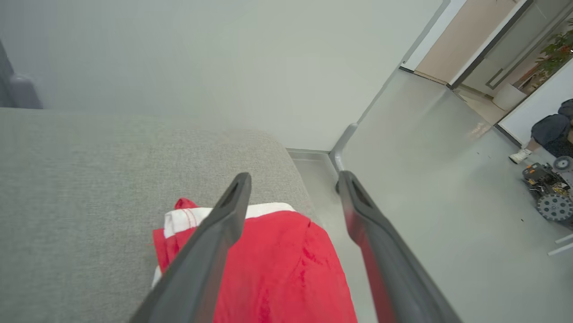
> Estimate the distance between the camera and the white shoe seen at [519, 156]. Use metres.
1.97 metres
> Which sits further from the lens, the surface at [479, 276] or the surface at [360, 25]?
the surface at [479, 276]
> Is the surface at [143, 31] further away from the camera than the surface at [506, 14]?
no
